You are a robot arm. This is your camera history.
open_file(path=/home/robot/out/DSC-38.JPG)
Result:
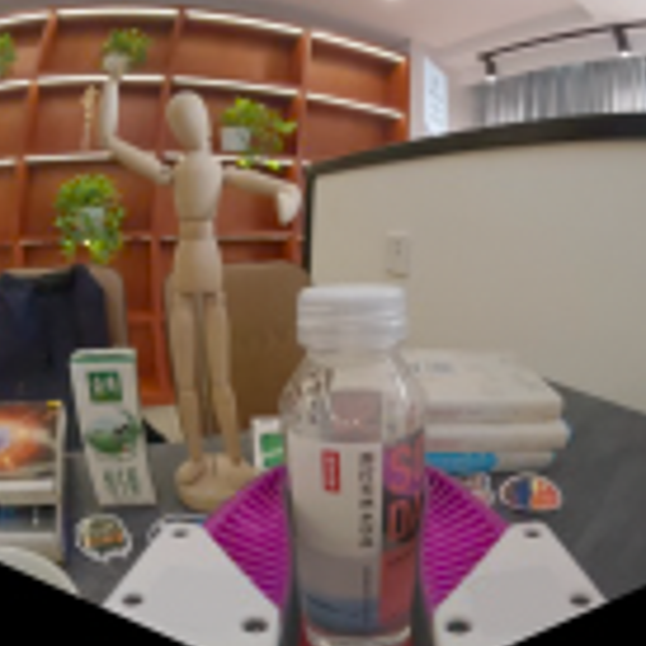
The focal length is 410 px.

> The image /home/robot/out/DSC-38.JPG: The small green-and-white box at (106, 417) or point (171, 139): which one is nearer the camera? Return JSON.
{"result": "small green-and-white box at (106, 417)"}
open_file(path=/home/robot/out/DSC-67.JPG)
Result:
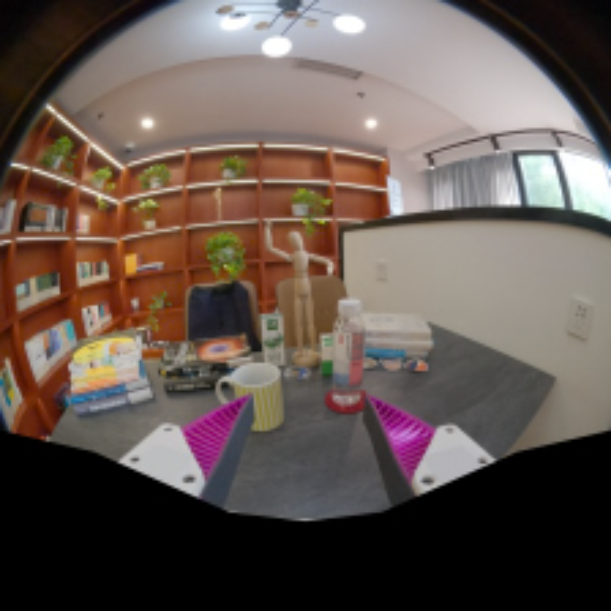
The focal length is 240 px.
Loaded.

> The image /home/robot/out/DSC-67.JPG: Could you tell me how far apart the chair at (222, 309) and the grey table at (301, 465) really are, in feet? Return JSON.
{"result_ft": 3.1}
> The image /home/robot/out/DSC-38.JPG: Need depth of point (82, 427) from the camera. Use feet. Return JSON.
{"result_ft": 0.9}
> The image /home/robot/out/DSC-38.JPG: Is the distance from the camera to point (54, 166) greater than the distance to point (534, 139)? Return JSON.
{"result": true}
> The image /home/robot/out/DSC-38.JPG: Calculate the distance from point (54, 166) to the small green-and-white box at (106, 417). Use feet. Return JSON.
{"result_ft": 7.3}
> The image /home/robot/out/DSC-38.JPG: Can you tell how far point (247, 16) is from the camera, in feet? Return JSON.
{"result_ft": 6.0}
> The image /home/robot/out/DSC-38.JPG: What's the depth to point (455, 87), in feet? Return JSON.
{"result_ft": 8.1}
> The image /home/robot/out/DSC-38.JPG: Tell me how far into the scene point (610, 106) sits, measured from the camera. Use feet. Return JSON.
{"result_ft": 5.5}
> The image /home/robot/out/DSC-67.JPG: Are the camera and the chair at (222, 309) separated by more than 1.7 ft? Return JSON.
{"result": true}
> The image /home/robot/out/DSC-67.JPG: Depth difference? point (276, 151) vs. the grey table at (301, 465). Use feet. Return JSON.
{"result_ft": 6.4}
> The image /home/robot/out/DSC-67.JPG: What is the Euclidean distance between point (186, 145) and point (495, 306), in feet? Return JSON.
{"result_ft": 9.3}
